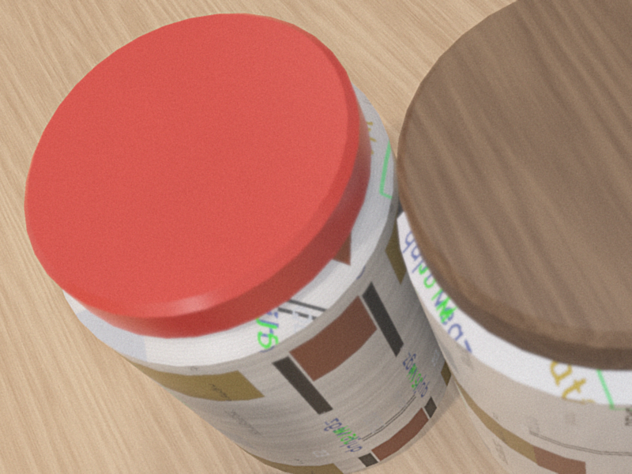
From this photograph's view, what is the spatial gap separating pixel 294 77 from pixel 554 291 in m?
0.07

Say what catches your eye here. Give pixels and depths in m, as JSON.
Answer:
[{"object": "jar", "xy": [241, 239], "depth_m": 0.169}]

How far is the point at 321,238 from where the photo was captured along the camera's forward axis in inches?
6.66

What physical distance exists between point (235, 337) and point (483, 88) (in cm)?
7.0

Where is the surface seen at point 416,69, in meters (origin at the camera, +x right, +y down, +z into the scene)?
(0.038, -0.063, 0.332)

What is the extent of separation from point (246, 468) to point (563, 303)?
0.16 metres

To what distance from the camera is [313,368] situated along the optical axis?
0.19m

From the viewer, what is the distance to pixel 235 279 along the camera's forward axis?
0.540 feet

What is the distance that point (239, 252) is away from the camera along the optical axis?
16.7 cm

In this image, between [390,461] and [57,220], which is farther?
[390,461]

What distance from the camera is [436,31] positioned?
1.111 ft

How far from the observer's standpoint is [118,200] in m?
0.18

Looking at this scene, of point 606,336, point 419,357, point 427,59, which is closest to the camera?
point 606,336

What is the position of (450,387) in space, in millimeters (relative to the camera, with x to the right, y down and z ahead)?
(41, 46, 270)

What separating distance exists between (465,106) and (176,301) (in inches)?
2.60

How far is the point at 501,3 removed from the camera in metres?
0.34

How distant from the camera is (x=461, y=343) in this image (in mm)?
164

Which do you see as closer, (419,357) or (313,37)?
(313,37)
